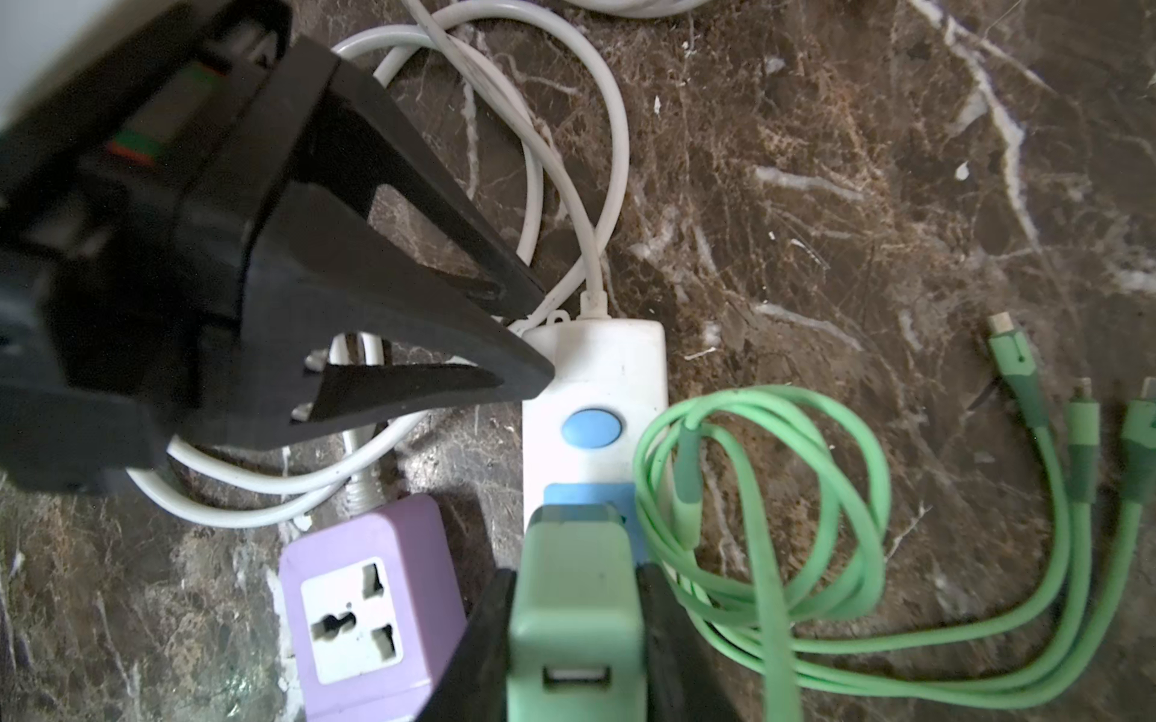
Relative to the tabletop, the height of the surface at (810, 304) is 0.000 metres.
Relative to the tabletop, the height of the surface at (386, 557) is 0.031 metres.
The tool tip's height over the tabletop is 0.070 metres.
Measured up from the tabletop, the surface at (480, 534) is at 0.000 metres.
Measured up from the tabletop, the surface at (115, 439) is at 0.110 metres.
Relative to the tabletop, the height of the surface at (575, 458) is 0.030 metres.
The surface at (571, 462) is 0.030 metres above the tabletop.
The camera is 0.168 metres above the tabletop.
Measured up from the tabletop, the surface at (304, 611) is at 0.031 metres.
